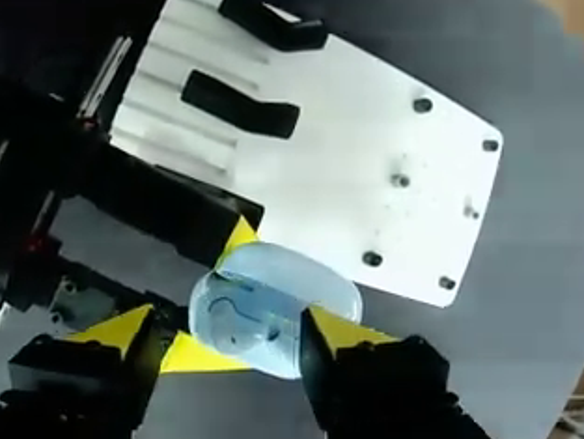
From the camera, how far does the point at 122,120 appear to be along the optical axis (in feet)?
0.74

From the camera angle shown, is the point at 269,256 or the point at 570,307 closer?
the point at 269,256

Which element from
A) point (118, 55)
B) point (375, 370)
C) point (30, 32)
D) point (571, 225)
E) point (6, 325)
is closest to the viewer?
point (375, 370)

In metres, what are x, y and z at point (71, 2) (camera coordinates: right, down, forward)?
(-0.148, -0.145, 0.209)

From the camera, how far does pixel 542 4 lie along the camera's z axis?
1.093 feet

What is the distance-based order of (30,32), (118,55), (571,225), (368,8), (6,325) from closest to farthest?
(118,55), (30,32), (6,325), (368,8), (571,225)

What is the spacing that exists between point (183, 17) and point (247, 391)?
0.896 ft

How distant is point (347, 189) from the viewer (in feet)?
0.91

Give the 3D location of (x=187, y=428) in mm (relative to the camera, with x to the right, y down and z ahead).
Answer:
(-77, 169, 275)

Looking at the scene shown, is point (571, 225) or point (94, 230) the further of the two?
point (571, 225)

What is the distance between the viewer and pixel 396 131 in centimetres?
28.2

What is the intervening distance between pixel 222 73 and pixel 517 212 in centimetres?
29.9

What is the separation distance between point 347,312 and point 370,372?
4.6cm

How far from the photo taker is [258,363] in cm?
12.7

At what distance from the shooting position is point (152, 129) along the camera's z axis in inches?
9.14

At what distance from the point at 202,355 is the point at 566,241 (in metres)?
0.43

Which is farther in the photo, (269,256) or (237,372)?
(237,372)

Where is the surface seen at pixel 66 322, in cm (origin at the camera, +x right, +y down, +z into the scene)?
(-7.7, 3.9, 11.9)

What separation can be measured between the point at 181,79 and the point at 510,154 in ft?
0.97

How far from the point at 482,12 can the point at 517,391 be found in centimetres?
42.0

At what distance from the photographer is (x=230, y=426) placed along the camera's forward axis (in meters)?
0.28

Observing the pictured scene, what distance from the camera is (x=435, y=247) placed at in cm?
30.7

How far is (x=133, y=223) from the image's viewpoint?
11.8cm
